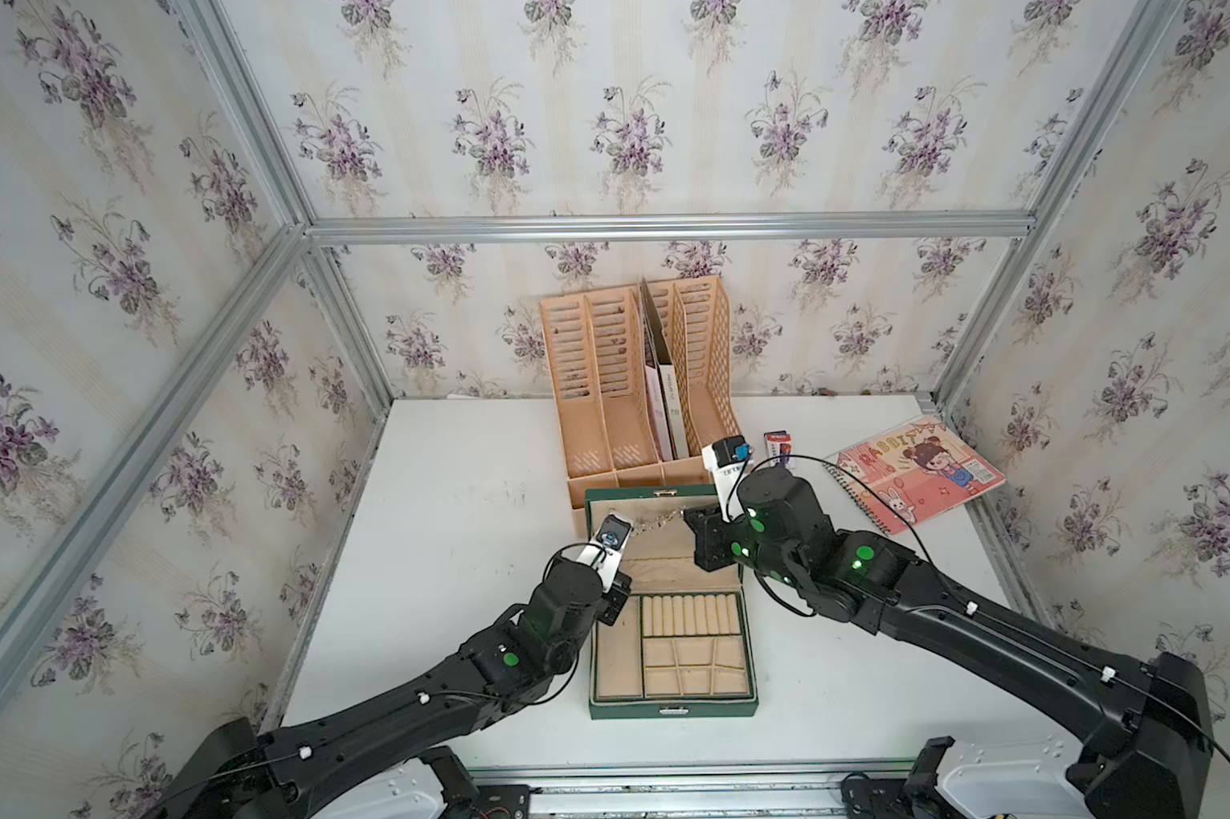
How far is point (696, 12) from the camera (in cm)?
77.7
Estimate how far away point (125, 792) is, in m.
0.65
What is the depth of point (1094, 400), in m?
0.90
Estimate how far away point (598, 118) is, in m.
0.87
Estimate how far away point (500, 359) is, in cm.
119.4
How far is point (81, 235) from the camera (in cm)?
60.2
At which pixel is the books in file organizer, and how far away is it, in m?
(667, 379), 0.868 m
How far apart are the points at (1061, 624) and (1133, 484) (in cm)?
26.4
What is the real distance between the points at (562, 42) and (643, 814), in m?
1.03
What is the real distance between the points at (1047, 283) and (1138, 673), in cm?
77.6
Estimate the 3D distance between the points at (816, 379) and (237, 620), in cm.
110.3
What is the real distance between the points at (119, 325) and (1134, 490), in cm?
130.6
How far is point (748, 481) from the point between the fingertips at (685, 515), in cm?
18.8
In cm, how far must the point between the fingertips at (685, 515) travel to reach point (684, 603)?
19.4
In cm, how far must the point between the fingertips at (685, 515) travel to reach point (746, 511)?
19.8
